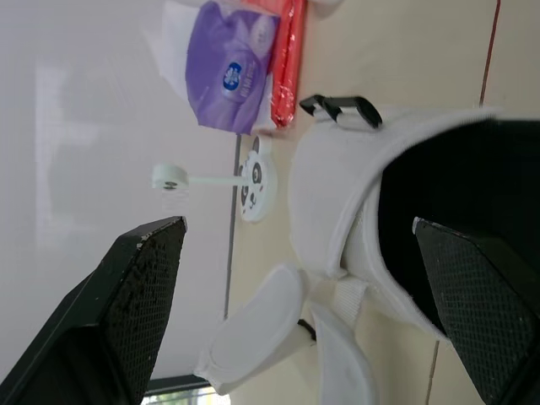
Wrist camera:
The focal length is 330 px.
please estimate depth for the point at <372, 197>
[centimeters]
About 12.8 centimeters.
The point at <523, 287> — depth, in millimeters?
Approximately 62 millimeters.
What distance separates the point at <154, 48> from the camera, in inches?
14.7 inches from the camera.
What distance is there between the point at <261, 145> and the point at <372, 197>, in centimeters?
About 27.6 centimeters apart.
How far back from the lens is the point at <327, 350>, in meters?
The camera is 0.173 meters from the point at <327, 350>.
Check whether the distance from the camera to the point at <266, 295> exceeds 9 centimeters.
yes
